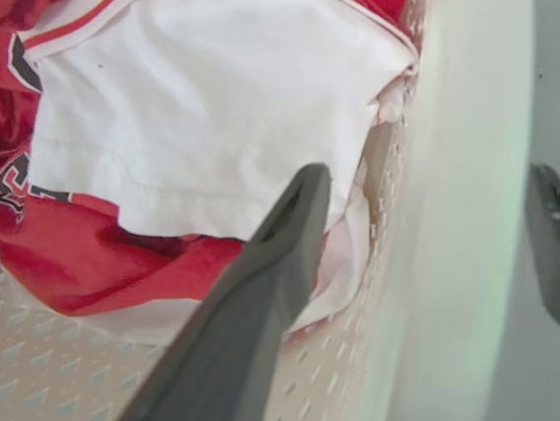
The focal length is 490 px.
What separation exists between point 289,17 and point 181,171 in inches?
2.84

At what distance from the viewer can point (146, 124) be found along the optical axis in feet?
0.68

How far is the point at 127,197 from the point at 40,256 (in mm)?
66

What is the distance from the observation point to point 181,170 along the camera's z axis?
0.20 meters

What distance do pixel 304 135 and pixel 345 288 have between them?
0.07 meters

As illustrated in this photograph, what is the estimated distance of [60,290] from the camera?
0.817 ft

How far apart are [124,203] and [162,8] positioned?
7.5 centimetres

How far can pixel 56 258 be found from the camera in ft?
0.80

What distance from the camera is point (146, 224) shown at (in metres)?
0.21

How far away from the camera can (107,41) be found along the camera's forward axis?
0.21 meters

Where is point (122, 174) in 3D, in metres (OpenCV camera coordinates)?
(-0.059, -0.015, 0.212)

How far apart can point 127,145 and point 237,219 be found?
2.00 inches

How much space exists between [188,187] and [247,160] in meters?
0.02

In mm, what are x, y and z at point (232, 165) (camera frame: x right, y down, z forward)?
(-18, -18, 202)

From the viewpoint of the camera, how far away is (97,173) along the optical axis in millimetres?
217

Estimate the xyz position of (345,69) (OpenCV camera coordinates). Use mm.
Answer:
(23, -53, 180)

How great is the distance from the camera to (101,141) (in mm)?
214

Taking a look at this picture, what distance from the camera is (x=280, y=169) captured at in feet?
0.65
